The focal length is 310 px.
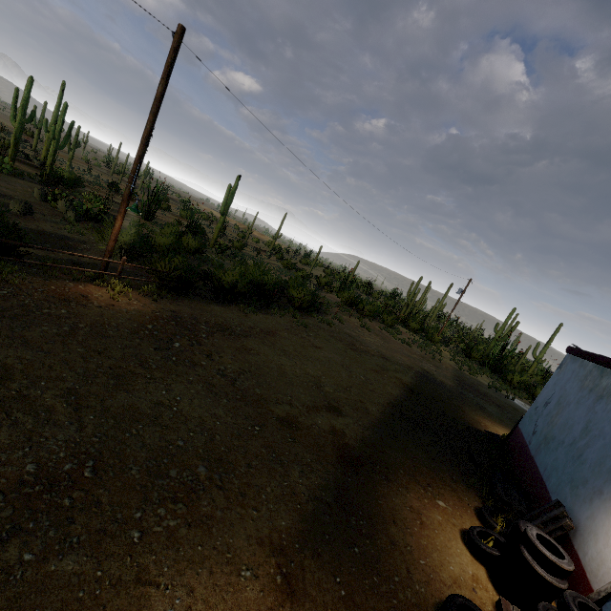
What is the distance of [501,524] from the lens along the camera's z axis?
5.97 m

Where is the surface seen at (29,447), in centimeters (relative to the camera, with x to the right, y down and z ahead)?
(-334, 171, 369)

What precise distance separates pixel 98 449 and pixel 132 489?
765mm

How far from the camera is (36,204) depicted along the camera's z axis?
1677cm

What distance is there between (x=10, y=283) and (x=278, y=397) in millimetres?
6902

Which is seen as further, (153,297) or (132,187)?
(153,297)

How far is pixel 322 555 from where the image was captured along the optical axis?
410cm

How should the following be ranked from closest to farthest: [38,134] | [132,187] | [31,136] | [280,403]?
[280,403]
[132,187]
[38,134]
[31,136]

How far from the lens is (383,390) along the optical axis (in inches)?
435

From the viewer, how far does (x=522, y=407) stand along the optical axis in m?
23.1

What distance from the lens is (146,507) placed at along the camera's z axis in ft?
12.0

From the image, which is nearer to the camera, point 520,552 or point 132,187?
point 520,552

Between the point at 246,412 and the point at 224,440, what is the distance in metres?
1.04

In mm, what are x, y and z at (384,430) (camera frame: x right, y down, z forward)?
(2113, 3342, 8195)

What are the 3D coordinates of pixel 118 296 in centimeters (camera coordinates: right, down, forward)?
(-547, -27, 896)

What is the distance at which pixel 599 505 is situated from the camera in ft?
17.9

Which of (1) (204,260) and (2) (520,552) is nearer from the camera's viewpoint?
(2) (520,552)

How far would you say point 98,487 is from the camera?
11.9ft

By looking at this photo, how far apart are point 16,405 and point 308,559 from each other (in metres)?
4.46

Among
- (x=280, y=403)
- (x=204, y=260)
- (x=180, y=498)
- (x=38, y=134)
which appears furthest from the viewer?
(x=38, y=134)

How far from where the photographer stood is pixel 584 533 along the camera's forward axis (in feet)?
17.7

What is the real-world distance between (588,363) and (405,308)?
39838 millimetres

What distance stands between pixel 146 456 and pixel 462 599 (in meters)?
4.77
